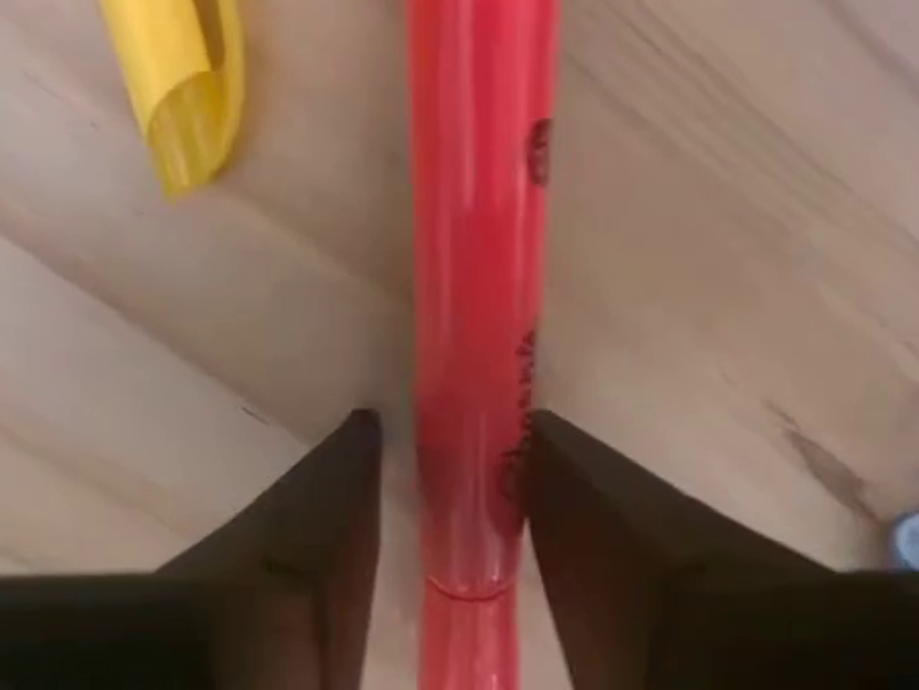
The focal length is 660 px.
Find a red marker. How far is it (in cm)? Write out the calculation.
Location: (474, 262)
Opposite edges: (415, 322), (536, 322)
Apparent span = 536 - 415 = 121 px
Real span: about 1.6 cm
Distance from the camera = focal length * real span / apparent span = 660 * 1.6 / 121 = 8.7 cm
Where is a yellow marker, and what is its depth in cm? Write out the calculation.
Location: (174, 58)
Opposite edges: (125, 78), (244, 42)
Apparent span = sqrt((244 - 125)^2 + (78 - 42)^2) = 124 px
Real span: about 1.6 cm
Distance from the camera = focal length * real span / apparent span = 660 * 1.6 / 124 = 8.5 cm
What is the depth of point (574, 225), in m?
0.10
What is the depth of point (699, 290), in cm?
10.1
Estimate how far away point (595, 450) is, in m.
0.09
